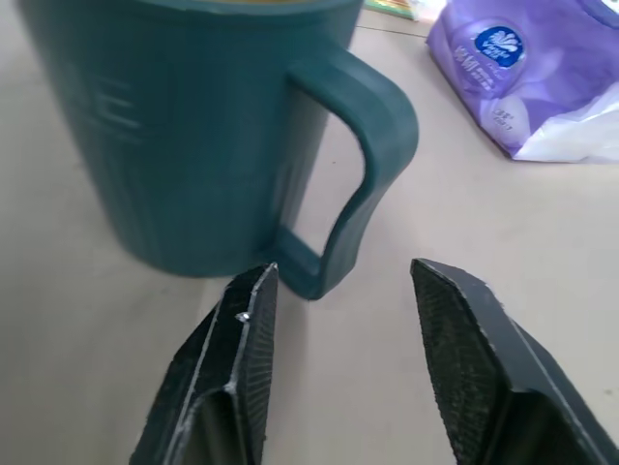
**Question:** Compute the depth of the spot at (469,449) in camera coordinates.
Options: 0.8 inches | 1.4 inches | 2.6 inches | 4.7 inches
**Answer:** 2.6 inches

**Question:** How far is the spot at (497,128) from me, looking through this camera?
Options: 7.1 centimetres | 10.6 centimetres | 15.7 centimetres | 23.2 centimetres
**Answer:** 23.2 centimetres

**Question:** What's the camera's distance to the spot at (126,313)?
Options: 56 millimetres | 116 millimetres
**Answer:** 116 millimetres

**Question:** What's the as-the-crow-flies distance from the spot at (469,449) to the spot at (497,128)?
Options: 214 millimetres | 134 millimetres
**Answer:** 214 millimetres

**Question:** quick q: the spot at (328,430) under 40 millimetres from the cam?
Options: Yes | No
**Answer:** No

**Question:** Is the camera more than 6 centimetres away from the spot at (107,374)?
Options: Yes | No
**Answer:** Yes

